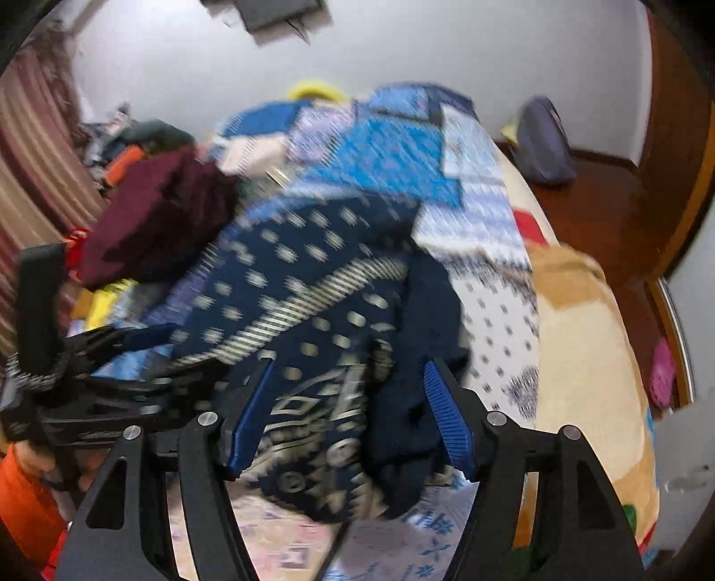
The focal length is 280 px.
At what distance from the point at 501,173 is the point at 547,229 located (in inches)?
5.41

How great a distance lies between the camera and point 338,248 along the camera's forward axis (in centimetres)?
20.7

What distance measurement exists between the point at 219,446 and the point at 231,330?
0.127 metres

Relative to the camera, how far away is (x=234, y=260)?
20.4cm

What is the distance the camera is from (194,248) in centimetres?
37.5

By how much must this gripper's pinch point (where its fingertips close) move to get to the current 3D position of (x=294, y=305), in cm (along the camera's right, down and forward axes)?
(-3.8, -3.0, 5.4)

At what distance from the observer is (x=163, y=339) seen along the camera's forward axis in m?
0.207

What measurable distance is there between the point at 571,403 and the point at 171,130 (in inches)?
80.09

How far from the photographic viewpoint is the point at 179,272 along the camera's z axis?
15.36 inches

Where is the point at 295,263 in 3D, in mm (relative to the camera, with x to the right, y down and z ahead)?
(-40, -23, 197)

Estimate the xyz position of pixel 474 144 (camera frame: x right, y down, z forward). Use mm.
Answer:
(257, -311, 463)

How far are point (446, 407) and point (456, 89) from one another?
60.62 inches

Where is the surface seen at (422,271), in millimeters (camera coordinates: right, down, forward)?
(59, -19, 220)

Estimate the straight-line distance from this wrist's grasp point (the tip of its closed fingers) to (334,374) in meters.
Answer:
0.031

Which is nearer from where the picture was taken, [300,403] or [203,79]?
[300,403]

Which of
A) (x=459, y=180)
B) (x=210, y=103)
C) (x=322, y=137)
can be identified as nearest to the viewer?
(x=459, y=180)

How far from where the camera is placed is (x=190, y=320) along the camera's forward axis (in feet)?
0.620

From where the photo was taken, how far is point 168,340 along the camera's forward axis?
211 mm

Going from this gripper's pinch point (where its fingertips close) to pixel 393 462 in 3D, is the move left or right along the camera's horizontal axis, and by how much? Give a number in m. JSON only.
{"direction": "right", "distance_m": 0.023}

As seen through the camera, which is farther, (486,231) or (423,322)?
(486,231)

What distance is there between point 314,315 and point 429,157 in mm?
433

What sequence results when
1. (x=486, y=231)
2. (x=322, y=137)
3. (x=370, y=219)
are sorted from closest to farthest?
1. (x=370, y=219)
2. (x=486, y=231)
3. (x=322, y=137)

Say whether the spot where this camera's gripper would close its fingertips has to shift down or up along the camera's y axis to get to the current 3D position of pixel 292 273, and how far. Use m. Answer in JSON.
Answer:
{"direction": "up", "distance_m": 0.053}

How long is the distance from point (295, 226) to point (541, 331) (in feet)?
0.808

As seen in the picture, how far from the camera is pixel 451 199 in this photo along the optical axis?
1.266 ft

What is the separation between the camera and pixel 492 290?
0.261 metres

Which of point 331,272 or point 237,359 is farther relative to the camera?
point 331,272
